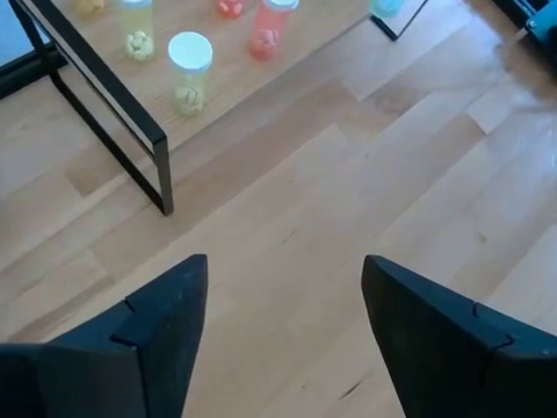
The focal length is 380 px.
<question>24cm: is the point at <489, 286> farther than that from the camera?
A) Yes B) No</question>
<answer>A</answer>
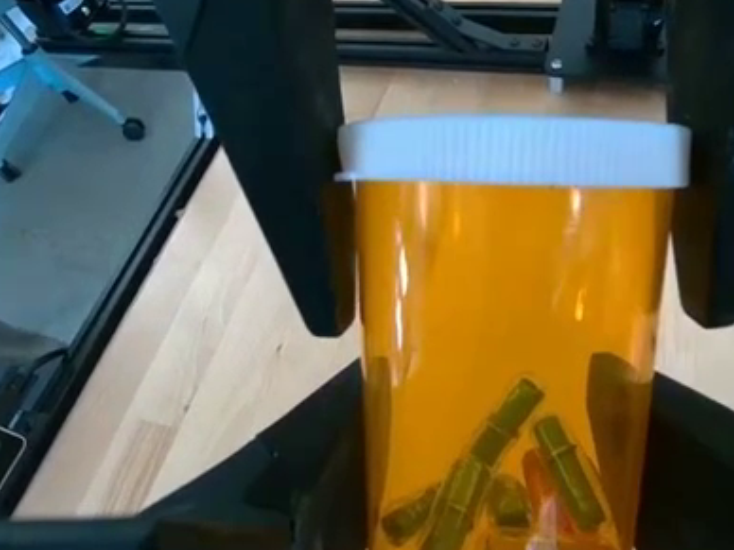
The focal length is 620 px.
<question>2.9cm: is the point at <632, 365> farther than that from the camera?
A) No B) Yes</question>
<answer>B</answer>
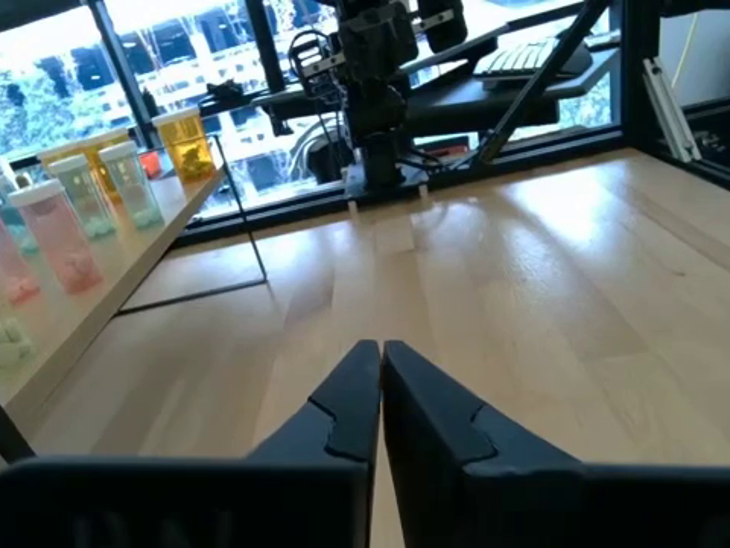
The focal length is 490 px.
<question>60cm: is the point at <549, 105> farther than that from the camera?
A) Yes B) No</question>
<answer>A</answer>
